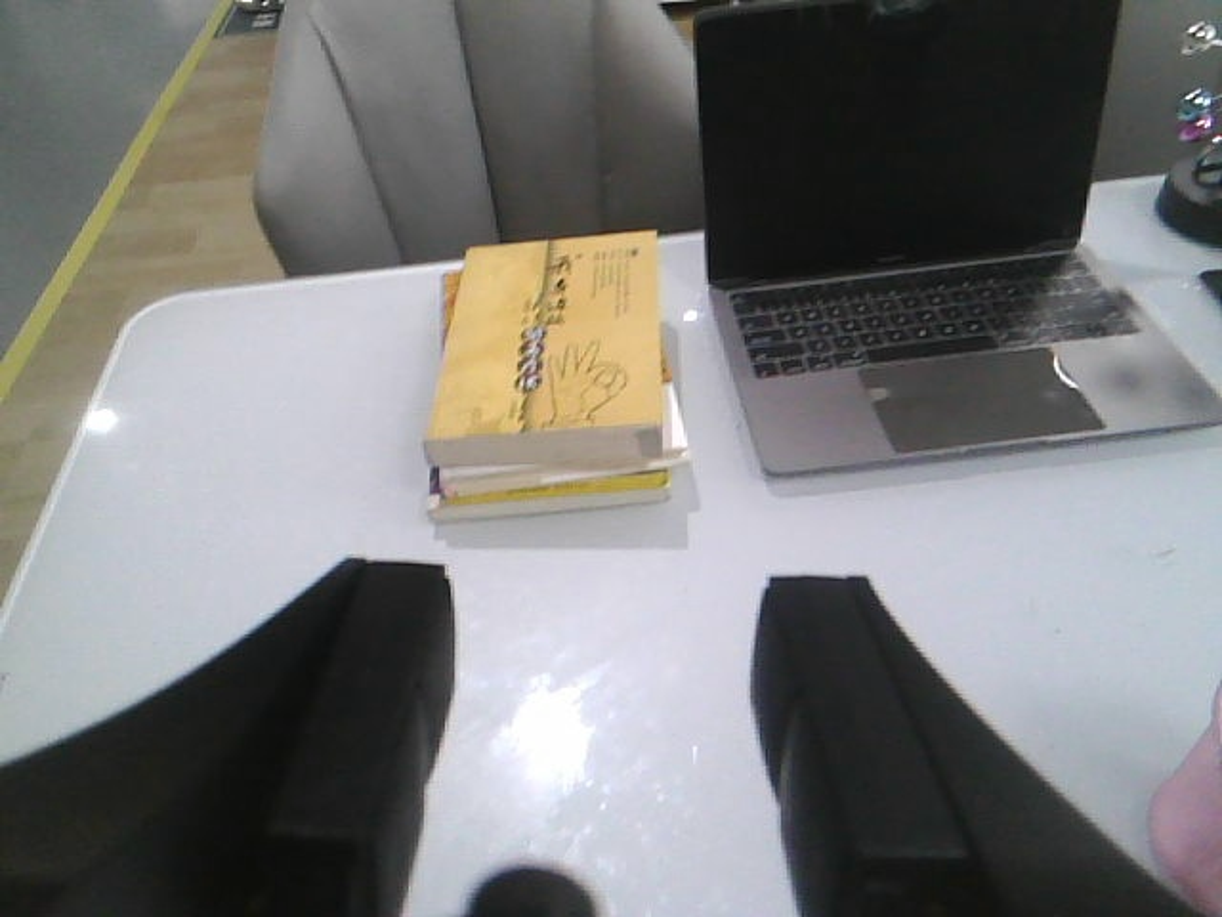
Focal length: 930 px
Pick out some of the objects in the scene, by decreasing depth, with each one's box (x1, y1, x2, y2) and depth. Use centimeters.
gray chair: [254, 0, 703, 275]; 98.6 cm
gray laptop: [695, 0, 1222, 474]; 71.3 cm
yellow book: [424, 231, 664, 466]; 61.1 cm
yellow book: [428, 470, 670, 522]; 58.4 cm

